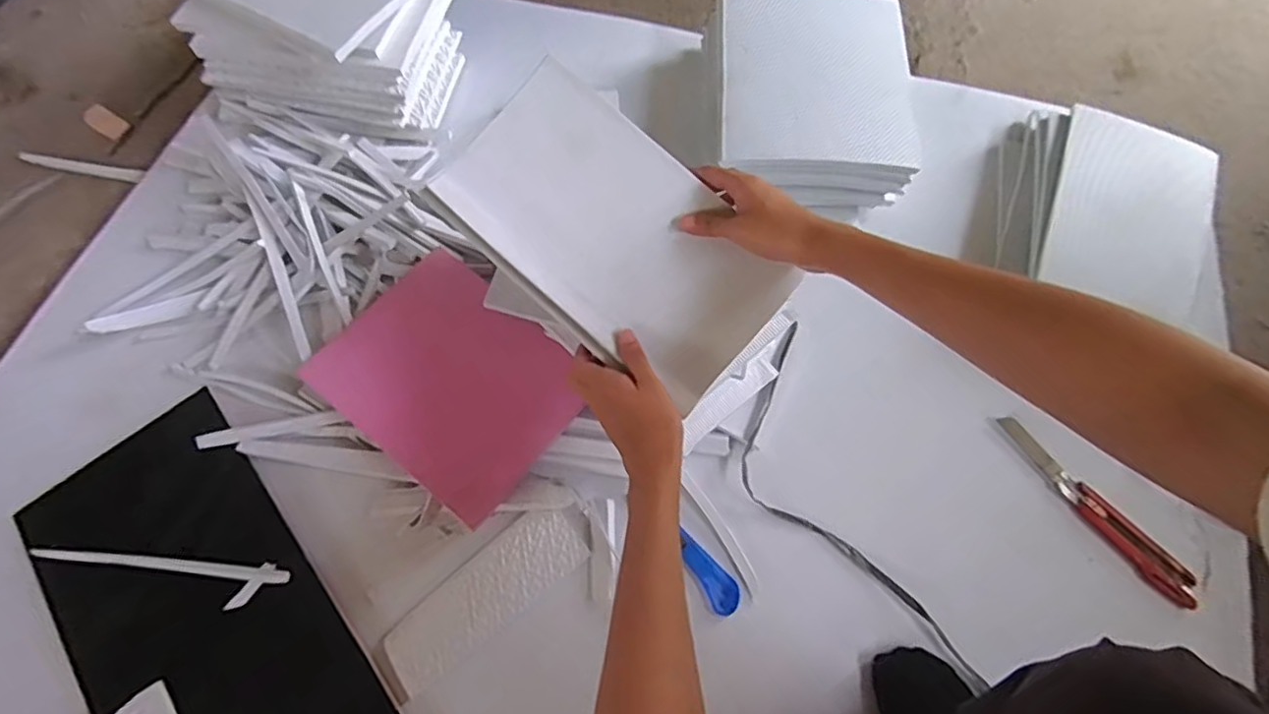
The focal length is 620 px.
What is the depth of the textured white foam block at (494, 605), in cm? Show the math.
Edge pixels: (384, 673), (581, 516)
Real size ~ 24.9 cm
Apparent size = sqrt((581 - 384)**2 + (673 - 516)**2) = 252 px
Depth = focal length * real size / apparent size = 620 * 24.9 / 252 = 61.3 cm
